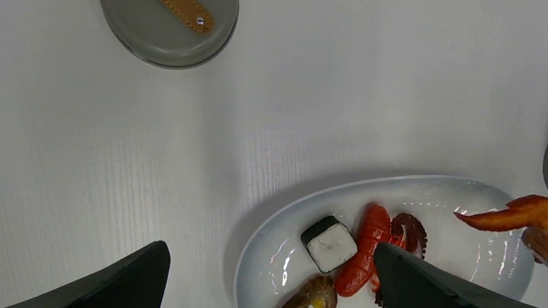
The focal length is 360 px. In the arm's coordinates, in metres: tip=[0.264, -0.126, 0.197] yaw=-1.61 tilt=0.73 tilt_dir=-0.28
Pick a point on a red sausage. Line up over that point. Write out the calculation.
Red sausage: at (367, 248)
Spot straight below the gripper: (233, 195)
Gap right in the image ≈ 0.122 m
Gap up in the image ≈ -0.048 m
Image right, in the arm's axes = (cos(yaw), sin(yaw)) = (cos(-1.61), sin(-1.61)) = (-0.039, -0.999)
Image up, in the arm's axes = (-sin(yaw), cos(yaw)) = (0.999, -0.039)
Move = gap right × image right + gap up × image up = 0.122 × (-0.039, -0.999) + (-0.048) × (0.999, -0.039) = (-0.053, -0.120) m
New position = tip + move = (0.264, -0.126) + (-0.053, -0.120) = (0.211, -0.246) m
Length of the move = √((-0.053)² + (-0.120)²) = 0.131 m
Lined up before moving (within 0.02 m)? 0.131 ≥ 0.02, so no
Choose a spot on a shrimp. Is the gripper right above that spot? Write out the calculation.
Shrimp: at (305, 302)
Spot straight below the gripper: (233, 195)
Gap right in the image ≈ 0.066 m
Gap up in the image ≈ -0.103 m
Image right, in the arm's axes = (cos(yaw), sin(yaw)) = (cos(-1.61), sin(-1.61)) = (-0.039, -0.999)
Image up, in the arm's axes = (-sin(yaw), cos(yaw)) = (0.999, -0.039)
Move = gap right × image right + gap up × image up = 0.066 × (-0.039, -0.999) + (-0.103) × (0.999, -0.039) = (-0.105, -0.062) m
New position = tip + move = (0.264, -0.126) + (-0.105, -0.062) = (0.159, -0.188) m
Length of the move = √((-0.105)² + (-0.062)²) = 0.122 m
Lined up (within 0.02 m)? 0.122 ≥ 0.02, so no
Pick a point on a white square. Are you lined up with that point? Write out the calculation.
White square: at (329, 243)
Spot straight below the gripper: (233, 195)
Gap right in the image ≈ 0.084 m
Gap up in the image ≈ -0.042 m
Image right, in the arm's axes = (cos(yaw), sin(yaw)) = (cos(-1.61), sin(-1.61)) = (-0.039, -0.999)
Image up, in the arm's axes = (-sin(yaw), cos(yaw)) = (0.999, -0.039)
Move = gap right × image right + gap up × image up = 0.084 × (-0.039, -0.999) + (-0.042) × (0.999, -0.039) = (-0.045, -0.082) m
New position = tip + move = (0.264, -0.126) + (-0.045, -0.082) = (0.219, -0.208) m
Length of the move = √((-0.045)² + (-0.082)²) = 0.094 m
Lined up (within 0.02 m)? 0.094 ≥ 0.02, so no
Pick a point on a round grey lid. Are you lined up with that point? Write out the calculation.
Round grey lid: at (168, 15)
Spot straight below the gripper: (233, 195)
Gap right in the image ≈ -0.053 m
Gap up in the image ≈ 0.143 m
Image right, in the arm's axes = (cos(yaw), sin(yaw)) = (cos(-1.61), sin(-1.61)) = (-0.039, -0.999)
Image up, in the arm's axes = (-sin(yaw), cos(yaw)) = (0.999, -0.039)
Move = gap right × image right + gap up × image up = -0.053 × (-0.039, -0.999) + 0.143 × (0.999, -0.039) = (0.145, 0.047) m
New position = tip + move = (0.264, -0.126) + (0.145, 0.047) = (0.409, -0.079) m
Length of the move = √(0.145² + 0.047²) = 0.152 m
Lined up (within 0.02 m)? 0.152 ≥ 0.02, so no
